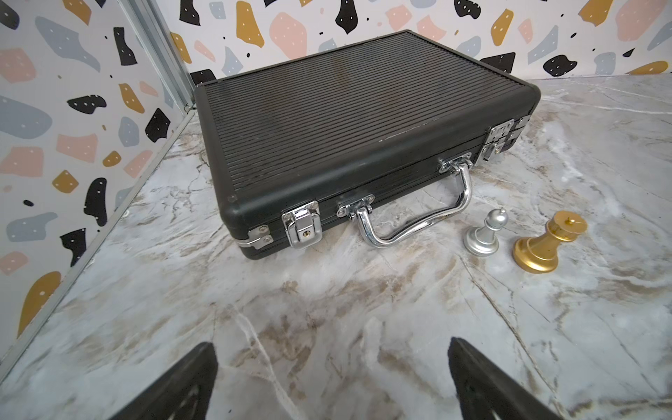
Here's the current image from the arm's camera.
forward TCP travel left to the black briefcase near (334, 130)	144 mm.
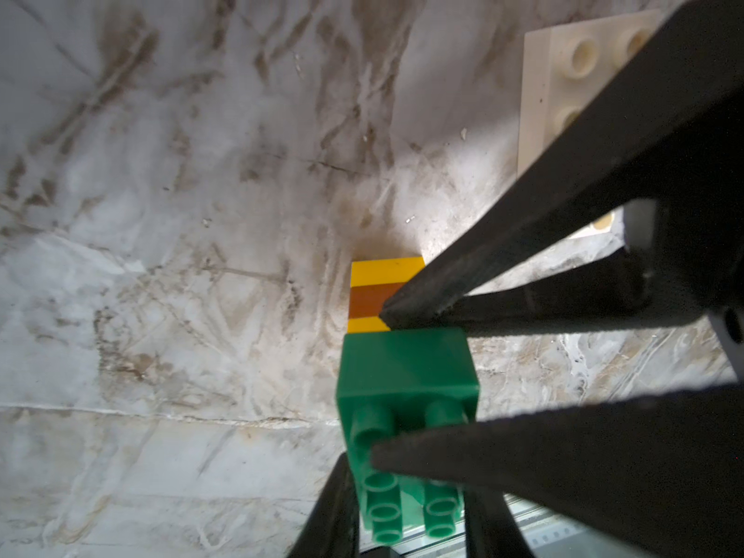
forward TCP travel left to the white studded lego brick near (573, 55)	56 mm.
